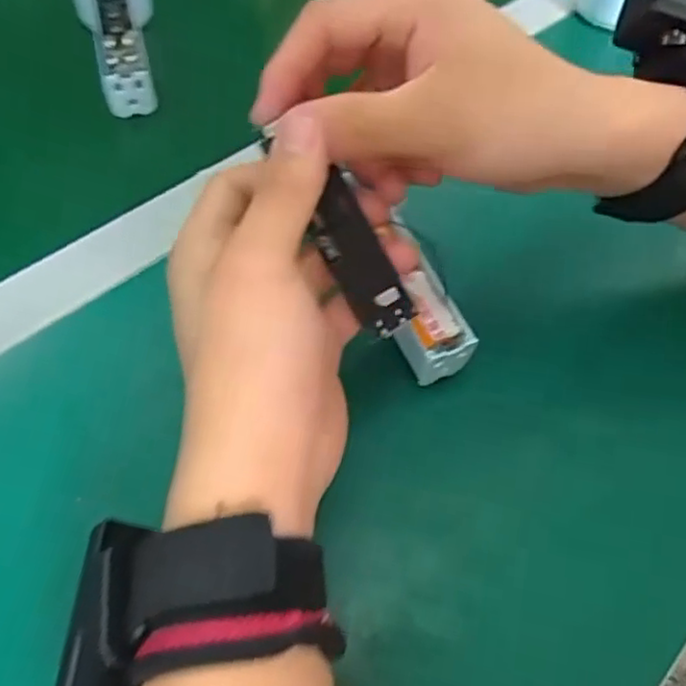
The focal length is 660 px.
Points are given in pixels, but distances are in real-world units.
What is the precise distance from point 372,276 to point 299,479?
0.273 feet

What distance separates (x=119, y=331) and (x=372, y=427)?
134 mm

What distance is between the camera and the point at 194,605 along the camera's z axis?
0.615ft

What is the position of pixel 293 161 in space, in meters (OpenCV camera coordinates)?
(-0.017, -0.062, 0.221)

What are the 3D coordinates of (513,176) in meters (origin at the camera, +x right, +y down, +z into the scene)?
(0.064, -0.063, 0.242)

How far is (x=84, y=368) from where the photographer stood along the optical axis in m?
0.322

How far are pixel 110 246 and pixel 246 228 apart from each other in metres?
0.184

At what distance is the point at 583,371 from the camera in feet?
1.150

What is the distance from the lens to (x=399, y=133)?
0.226 m

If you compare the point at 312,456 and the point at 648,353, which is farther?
the point at 648,353

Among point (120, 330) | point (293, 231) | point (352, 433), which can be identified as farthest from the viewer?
point (120, 330)

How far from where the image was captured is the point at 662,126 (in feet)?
0.792

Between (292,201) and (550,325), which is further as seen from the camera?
(550,325)

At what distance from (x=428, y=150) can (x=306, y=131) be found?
0.044m

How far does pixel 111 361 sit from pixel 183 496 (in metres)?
0.145

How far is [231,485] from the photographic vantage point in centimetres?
20.2

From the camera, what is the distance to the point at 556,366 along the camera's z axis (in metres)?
0.353

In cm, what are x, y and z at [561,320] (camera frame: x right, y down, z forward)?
(12.5, -1.3, 37.5)

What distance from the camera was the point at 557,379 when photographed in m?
0.347

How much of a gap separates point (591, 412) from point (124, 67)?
1.109ft

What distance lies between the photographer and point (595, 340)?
36.4cm

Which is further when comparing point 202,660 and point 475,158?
point 475,158

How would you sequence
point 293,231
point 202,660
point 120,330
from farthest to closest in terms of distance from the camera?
point 120,330 → point 293,231 → point 202,660
